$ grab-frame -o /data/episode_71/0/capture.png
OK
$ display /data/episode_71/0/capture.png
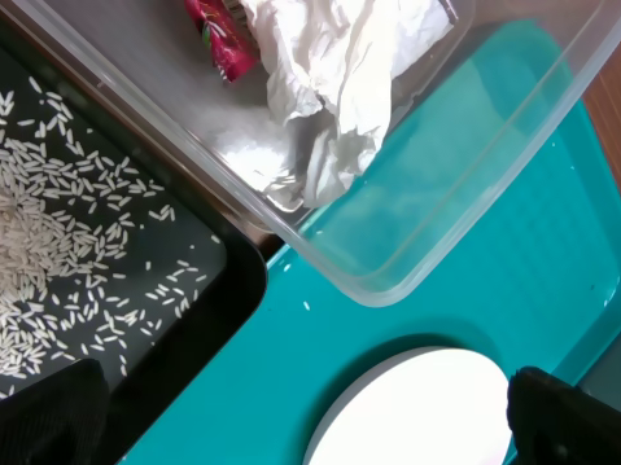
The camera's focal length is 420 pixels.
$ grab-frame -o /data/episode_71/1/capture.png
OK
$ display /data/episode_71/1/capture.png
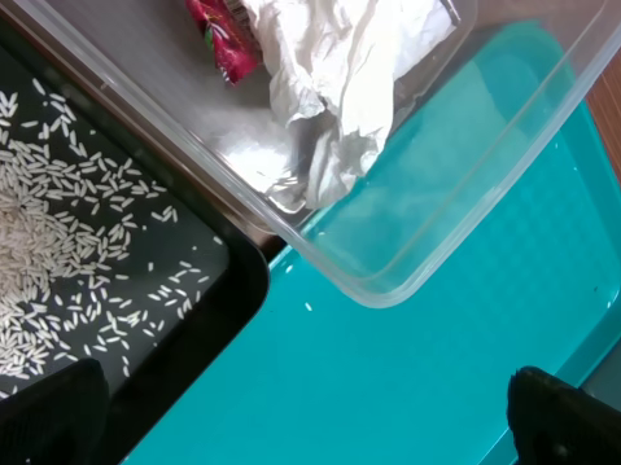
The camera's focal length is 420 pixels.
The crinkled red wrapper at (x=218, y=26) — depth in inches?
The z-distance from the camera to the crinkled red wrapper at (x=218, y=26) is 6.3 in.
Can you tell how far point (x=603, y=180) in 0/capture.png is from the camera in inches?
Measured from the camera, point (x=603, y=180) in 0/capture.png is 13.3 in away.
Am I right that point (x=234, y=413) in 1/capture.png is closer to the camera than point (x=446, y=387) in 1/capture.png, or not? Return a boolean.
True
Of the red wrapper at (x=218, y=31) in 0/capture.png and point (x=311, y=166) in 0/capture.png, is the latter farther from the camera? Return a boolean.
True
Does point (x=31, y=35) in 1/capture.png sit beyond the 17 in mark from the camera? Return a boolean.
False
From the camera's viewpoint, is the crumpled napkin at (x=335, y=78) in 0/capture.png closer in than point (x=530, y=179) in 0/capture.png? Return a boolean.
True
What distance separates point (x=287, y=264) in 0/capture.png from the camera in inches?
The range from the camera to point (x=287, y=264) in 0/capture.png is 9.9 in.
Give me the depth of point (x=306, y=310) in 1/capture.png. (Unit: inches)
The distance from the camera to point (x=306, y=310) in 1/capture.png is 10.4 in.
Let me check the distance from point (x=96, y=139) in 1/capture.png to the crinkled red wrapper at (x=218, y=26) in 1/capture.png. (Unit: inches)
Taking depth into account, point (x=96, y=139) in 1/capture.png and the crinkled red wrapper at (x=218, y=26) in 1/capture.png are 3.3 in apart.
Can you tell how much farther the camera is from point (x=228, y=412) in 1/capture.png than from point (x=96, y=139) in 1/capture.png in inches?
From the viewpoint, point (x=228, y=412) in 1/capture.png is farther than point (x=96, y=139) in 1/capture.png by approximately 2.3 in.
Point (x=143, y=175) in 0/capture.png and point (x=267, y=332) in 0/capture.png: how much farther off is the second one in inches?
The front-to-back separation from point (x=143, y=175) in 0/capture.png back to point (x=267, y=332) in 0/capture.png is 1.8 in.
